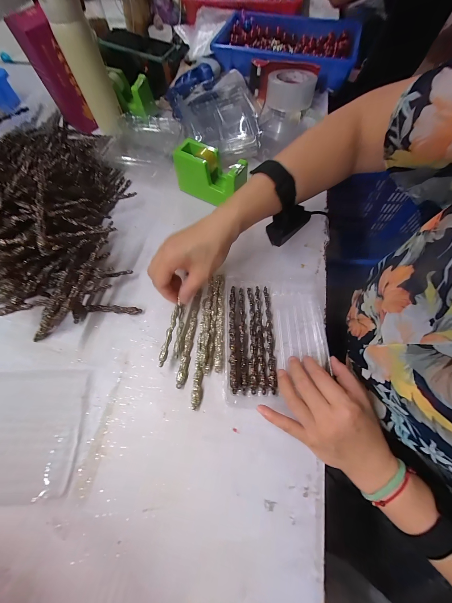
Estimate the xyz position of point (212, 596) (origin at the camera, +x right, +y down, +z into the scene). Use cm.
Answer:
(-1.4, 30.4, 23.0)

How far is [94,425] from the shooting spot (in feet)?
0.948

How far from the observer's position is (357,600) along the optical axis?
1.422ft

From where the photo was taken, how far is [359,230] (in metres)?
1.240

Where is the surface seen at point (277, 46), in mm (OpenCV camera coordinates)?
(149, -741, 648)

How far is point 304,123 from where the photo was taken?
51.4 centimetres

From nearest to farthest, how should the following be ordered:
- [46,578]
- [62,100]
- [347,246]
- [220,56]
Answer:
[46,578] < [62,100] < [220,56] < [347,246]

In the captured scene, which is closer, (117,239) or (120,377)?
(120,377)

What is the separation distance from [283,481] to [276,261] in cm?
30.4

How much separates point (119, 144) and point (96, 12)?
0.418m

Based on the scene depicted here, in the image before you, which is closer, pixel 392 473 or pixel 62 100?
pixel 392 473

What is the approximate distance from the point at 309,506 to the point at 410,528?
0.100 m

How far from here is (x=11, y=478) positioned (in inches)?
10.67

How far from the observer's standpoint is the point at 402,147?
243mm

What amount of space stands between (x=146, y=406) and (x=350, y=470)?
0.845 ft

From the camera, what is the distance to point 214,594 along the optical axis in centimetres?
23.0

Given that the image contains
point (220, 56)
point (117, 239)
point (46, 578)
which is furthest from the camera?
point (220, 56)

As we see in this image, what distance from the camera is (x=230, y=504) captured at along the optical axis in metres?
0.257

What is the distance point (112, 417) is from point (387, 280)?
36.9 centimetres

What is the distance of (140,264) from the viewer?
0.385 m

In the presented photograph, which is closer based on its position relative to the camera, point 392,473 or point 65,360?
point 392,473

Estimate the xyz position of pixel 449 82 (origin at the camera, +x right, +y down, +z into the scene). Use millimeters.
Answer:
(203, -198, 202)

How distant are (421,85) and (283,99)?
0.387 metres
